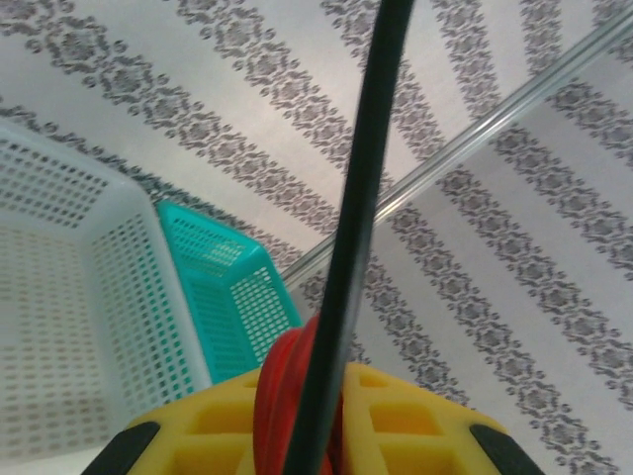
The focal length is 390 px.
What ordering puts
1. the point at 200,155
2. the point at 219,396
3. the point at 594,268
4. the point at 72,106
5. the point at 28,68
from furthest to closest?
the point at 594,268 > the point at 200,155 > the point at 72,106 > the point at 28,68 > the point at 219,396

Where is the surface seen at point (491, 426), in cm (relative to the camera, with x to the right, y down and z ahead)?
(3.0, 3.1, 6.4)

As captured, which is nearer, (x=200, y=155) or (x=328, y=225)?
(x=200, y=155)

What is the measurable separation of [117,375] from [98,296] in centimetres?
10.5

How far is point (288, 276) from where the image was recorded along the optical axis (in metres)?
0.96

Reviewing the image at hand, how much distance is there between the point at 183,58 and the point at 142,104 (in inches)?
3.11

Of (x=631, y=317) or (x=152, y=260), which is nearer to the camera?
(x=152, y=260)

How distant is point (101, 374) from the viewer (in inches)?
16.45

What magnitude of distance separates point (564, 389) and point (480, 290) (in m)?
0.21

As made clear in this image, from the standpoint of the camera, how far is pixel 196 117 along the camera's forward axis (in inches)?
21.30

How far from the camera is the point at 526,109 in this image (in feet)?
2.61

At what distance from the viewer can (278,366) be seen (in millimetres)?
74

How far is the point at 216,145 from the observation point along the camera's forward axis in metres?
0.59

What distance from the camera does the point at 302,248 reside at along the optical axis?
3.023ft

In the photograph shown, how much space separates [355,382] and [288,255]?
33.13 inches

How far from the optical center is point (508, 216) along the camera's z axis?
0.76 m

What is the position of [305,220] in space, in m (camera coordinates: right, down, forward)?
(-0.010, -0.044, 0.839)

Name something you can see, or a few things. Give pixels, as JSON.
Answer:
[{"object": "black strand", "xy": [361, 198]}]
